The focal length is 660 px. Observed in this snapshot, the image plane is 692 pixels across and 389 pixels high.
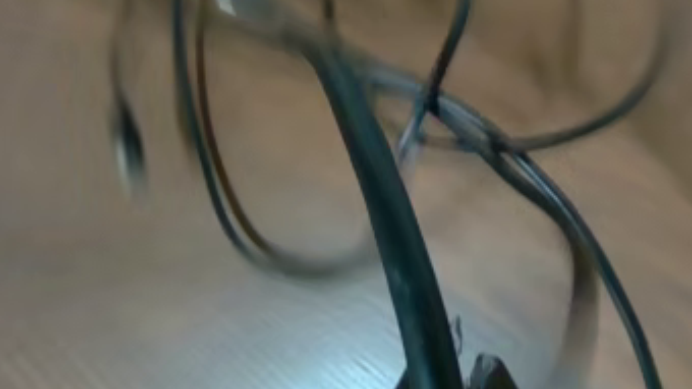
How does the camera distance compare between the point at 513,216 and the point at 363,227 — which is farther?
the point at 363,227

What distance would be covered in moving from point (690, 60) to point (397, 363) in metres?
0.176

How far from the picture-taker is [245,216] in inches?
12.85

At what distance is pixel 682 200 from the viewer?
0.801ft

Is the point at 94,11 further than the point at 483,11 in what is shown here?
Yes

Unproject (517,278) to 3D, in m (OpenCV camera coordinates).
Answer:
(0.072, 0.035, 0.269)

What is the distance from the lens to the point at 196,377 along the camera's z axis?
328mm

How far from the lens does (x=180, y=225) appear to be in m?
0.342

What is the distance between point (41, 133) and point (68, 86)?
3.0 centimetres

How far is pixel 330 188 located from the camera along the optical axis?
1.014ft

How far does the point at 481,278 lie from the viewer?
0.275 m

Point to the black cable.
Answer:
(387, 210)

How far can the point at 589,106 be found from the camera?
26.3 centimetres

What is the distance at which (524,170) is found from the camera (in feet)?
0.894

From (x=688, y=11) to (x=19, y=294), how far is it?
0.361 meters

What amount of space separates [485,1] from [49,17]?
25.0cm

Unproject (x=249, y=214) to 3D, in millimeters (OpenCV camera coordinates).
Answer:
(-45, 10, 326)

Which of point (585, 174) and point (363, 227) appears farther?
point (363, 227)
